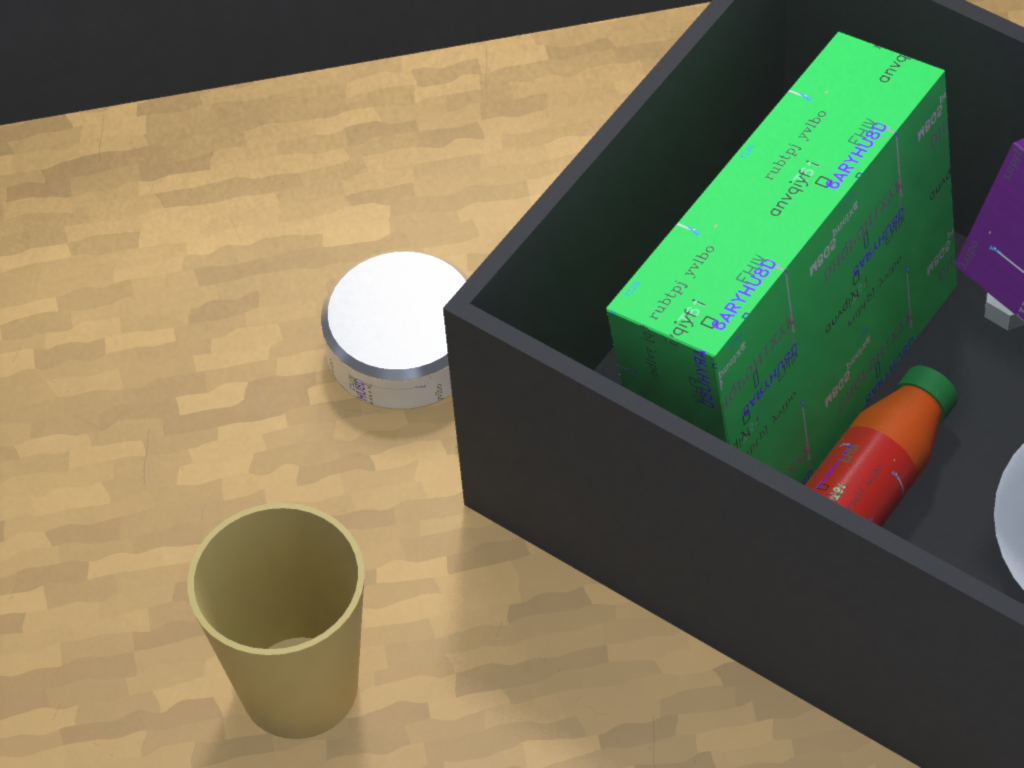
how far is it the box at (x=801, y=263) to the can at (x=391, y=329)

0.25 meters

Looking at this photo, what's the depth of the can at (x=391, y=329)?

1.51 meters

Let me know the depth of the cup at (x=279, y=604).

1.41 meters

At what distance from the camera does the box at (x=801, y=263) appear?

1.36 meters

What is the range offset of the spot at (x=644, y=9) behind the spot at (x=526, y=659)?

0.48 meters

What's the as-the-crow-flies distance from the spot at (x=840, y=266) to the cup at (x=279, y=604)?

0.32 meters

